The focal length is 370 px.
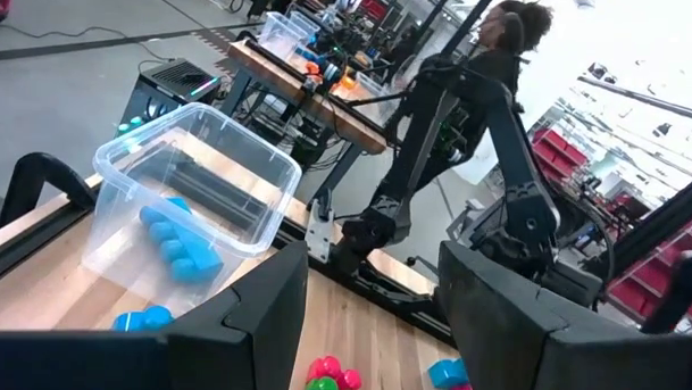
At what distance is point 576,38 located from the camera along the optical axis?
14.388ft

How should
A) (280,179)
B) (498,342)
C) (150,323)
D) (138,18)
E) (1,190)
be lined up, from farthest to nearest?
(138,18) → (1,190) → (280,179) → (150,323) → (498,342)

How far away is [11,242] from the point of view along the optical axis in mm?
363

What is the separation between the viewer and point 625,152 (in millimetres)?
4489

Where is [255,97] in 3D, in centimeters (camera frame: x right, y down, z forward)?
(-67.1, -72.0, 270.6)

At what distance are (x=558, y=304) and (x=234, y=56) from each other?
1.60m

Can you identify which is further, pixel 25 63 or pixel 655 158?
pixel 655 158

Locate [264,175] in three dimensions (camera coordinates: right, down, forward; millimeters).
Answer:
(-129, -30, 581)

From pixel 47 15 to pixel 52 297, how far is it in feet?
9.80

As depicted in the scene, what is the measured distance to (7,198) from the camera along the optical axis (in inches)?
17.48

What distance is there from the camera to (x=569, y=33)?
173.25 inches

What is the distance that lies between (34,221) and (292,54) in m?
1.54

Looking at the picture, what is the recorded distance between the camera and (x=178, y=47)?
3322 millimetres

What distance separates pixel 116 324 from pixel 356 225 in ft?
1.23

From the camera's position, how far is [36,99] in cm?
179.5

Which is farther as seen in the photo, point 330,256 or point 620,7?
point 620,7

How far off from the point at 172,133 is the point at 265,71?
3.550ft

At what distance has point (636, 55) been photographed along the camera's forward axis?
4.21m

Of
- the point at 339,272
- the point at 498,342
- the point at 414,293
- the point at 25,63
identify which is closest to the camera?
the point at 498,342

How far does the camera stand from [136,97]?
156.1 centimetres

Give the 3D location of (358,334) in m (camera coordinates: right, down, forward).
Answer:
(0.020, 0.222, 0.585)

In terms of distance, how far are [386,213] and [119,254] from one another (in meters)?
0.38
